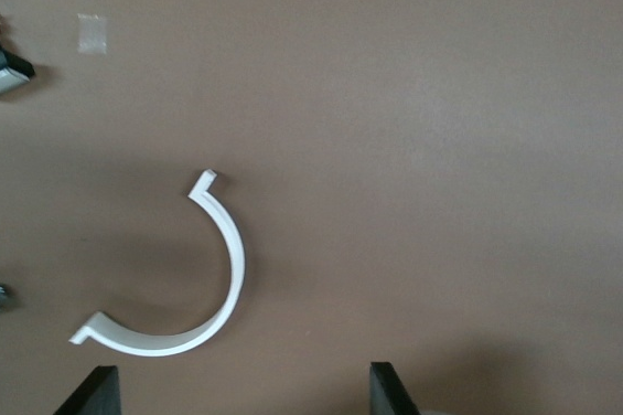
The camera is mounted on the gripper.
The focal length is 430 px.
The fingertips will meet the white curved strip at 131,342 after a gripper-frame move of 115 millimeters to the left, 71 millimeters down and 206 millimeters forward.
